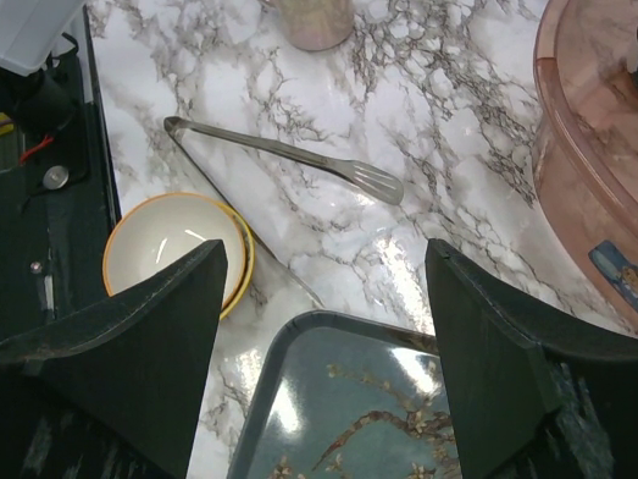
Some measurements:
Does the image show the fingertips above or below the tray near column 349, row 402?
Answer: Above
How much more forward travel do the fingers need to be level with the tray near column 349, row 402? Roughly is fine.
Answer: About 34mm
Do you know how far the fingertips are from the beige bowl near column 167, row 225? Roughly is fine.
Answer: About 291mm
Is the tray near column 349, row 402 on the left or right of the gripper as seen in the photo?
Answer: Right
